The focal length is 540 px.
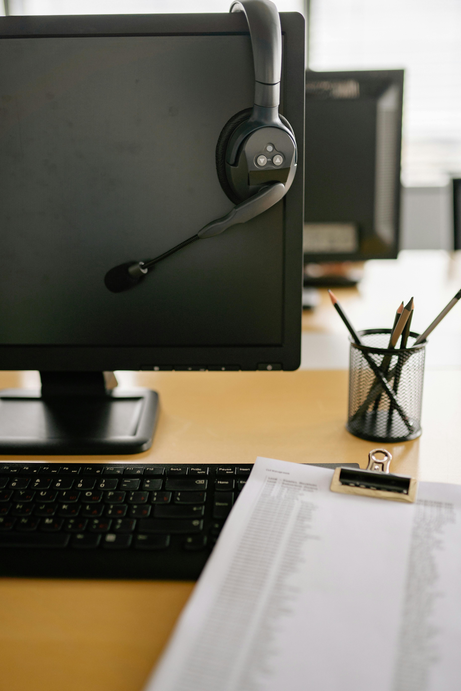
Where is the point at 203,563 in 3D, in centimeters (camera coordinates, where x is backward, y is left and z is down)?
(-43, 2, 17)

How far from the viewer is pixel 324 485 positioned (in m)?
0.50

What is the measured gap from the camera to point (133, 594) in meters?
0.42

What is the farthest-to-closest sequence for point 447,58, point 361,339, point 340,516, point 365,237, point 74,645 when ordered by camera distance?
point 447,58
point 365,237
point 361,339
point 340,516
point 74,645

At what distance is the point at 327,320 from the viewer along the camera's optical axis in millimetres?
1199

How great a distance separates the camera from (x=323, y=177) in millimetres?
1167

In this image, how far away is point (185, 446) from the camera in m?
0.65

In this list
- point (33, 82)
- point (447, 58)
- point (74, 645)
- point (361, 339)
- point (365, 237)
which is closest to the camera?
point (74, 645)

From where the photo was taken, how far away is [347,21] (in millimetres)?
2878

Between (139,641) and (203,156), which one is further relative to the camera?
(203,156)

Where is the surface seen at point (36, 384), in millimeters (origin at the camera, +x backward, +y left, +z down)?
(-853, 306, 61)

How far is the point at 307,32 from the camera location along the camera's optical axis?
2853 mm

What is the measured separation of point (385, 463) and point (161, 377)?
1.42ft

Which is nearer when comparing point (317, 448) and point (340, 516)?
point (340, 516)

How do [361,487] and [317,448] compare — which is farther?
[317,448]

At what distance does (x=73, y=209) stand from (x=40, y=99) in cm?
13

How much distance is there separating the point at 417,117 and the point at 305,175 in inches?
87.7

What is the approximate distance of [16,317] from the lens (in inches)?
26.4

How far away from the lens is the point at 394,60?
2915 mm

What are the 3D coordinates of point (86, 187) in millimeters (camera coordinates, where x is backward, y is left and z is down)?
(-632, 169, -186)

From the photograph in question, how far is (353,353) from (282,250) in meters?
0.16

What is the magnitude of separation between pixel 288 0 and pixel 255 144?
9.37ft

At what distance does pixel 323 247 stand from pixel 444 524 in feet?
2.87
